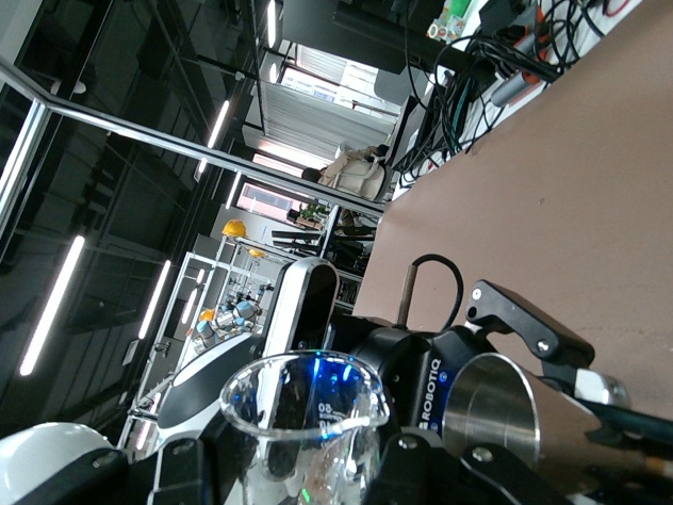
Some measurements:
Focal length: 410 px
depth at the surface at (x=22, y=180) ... 127.2 cm
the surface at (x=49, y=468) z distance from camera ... 37.3 cm
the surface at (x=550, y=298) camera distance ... 40.0 cm
